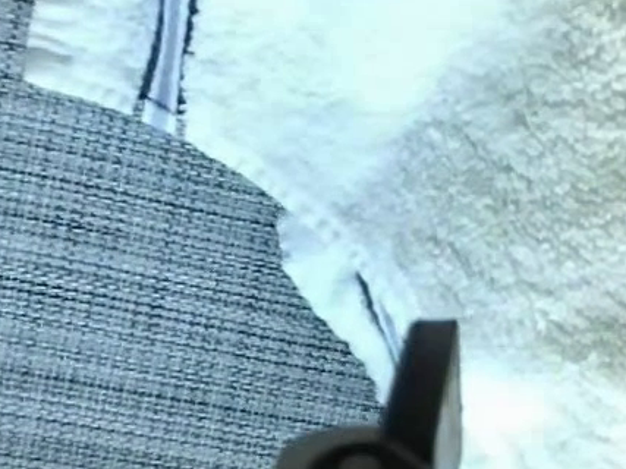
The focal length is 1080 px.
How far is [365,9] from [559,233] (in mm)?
73

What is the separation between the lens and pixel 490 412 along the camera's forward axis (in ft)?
0.751

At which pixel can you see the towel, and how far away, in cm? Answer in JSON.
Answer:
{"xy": [603, 156], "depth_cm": 19.8}

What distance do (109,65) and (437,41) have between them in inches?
4.71

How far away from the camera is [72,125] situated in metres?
0.335

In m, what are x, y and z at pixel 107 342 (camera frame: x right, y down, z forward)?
(-0.060, 0.032, 0.346)

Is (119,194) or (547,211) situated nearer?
(547,211)

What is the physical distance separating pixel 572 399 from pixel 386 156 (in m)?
0.081

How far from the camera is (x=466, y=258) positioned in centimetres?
23.1

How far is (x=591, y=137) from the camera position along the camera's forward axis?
199mm

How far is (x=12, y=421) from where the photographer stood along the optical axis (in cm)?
35.0

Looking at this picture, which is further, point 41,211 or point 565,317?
point 41,211

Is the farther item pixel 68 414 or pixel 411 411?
pixel 68 414

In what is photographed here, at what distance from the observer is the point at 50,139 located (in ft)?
1.101

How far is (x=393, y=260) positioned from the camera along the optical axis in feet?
0.863

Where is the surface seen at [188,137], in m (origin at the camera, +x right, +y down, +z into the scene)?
(-0.033, -0.027, 0.315)

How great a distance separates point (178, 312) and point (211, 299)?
0.011 meters

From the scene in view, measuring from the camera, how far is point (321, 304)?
32.1cm
